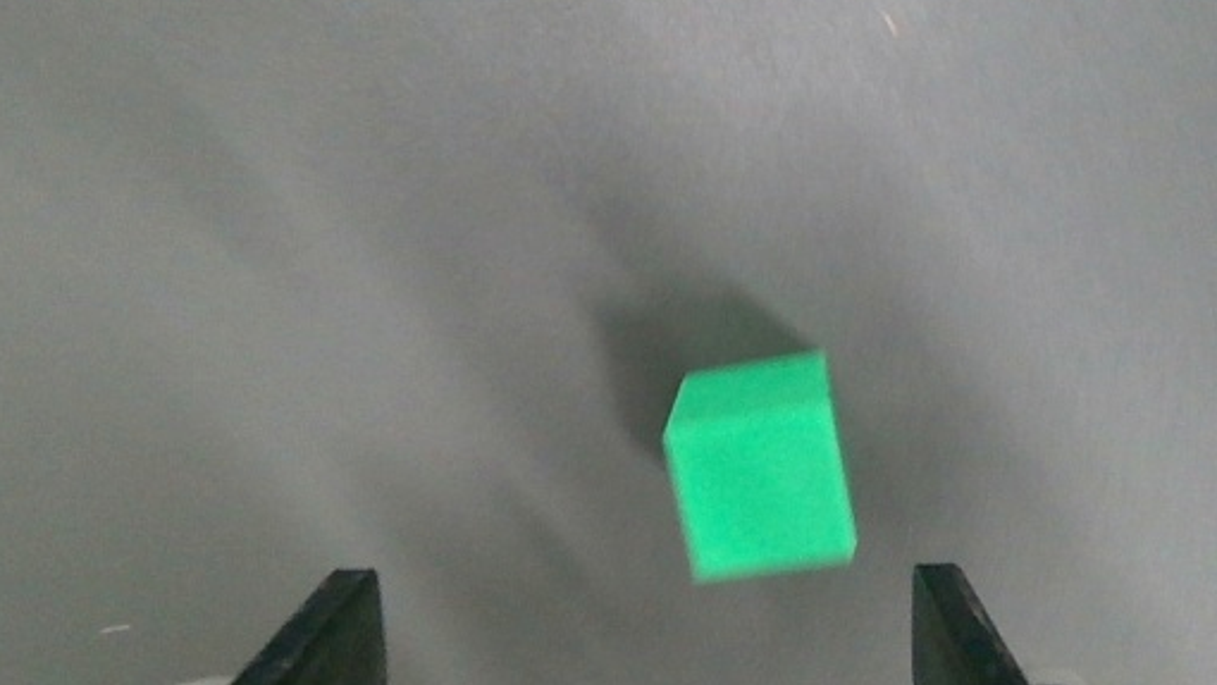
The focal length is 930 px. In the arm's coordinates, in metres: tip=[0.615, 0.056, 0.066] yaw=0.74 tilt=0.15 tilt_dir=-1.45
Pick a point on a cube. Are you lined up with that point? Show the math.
Cube: at (762, 466)
Going straight down, the gripper lands at: (672, 545)
Offset right in the image ≈ 0.020 m
Offset up in the image ≈ 0.019 m
Image right, in the arm's axes = (cos(yaw), sin(yaw)) = (cos(0.74), sin(0.74)) = (0.738, 0.674)
Image up, in the arm's axes = (-sin(yaw), cos(yaw)) = (-0.674, 0.738)
Move = offset right × image right + offset up × image up = 0.020 × (0.738, 0.674) + 0.019 × (-0.674, 0.738) = (0.002, 0.028) m
New position = tip + move = (0.615, 0.056) + (0.002, 0.028) = (0.617, 0.084) m
Distance to move = √(0.002² + 0.028²) = 0.028 m
Lined up (within 0.02 m)? 0.028 ≥ 0.02, so no
